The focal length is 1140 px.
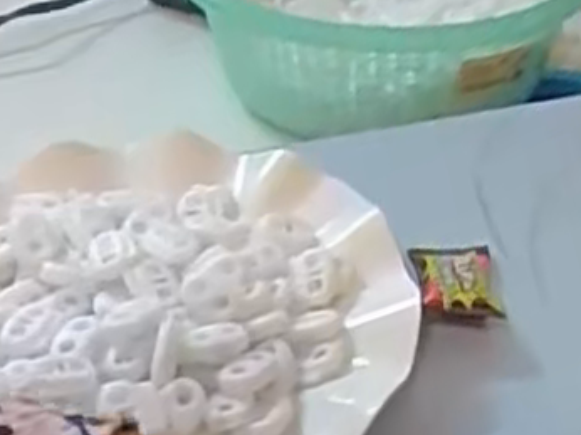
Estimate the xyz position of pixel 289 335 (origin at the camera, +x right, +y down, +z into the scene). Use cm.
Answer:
(0.0, 4.0, 38.9)

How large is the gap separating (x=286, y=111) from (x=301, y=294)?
0.870 feet

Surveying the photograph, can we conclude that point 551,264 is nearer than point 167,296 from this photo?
No

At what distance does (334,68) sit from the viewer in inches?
23.20

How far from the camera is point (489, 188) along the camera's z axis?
1.636 feet

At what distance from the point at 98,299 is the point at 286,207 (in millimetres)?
86

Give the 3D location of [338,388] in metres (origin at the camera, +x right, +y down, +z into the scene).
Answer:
(0.016, 0.056, 0.373)

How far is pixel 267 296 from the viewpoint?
398mm

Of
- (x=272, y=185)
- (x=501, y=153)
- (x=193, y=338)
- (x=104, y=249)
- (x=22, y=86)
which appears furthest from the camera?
(x=22, y=86)

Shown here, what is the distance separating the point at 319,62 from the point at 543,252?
0.184 m

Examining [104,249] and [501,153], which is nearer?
[104,249]

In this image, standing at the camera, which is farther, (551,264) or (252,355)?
(551,264)

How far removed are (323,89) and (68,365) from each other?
284 mm

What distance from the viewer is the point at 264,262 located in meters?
0.409

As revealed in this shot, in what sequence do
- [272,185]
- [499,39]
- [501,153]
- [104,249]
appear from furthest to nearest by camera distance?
[499,39]
[501,153]
[272,185]
[104,249]

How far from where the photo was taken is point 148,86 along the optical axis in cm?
78.0

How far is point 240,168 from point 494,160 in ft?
0.385

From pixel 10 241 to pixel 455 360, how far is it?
171mm

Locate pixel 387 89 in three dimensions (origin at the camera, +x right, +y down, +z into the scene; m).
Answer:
(0.051, -0.068, 0.603)

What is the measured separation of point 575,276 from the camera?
0.451 meters

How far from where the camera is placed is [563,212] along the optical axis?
0.469m

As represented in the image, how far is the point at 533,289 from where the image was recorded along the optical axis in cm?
44.9

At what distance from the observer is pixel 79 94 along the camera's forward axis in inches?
30.18
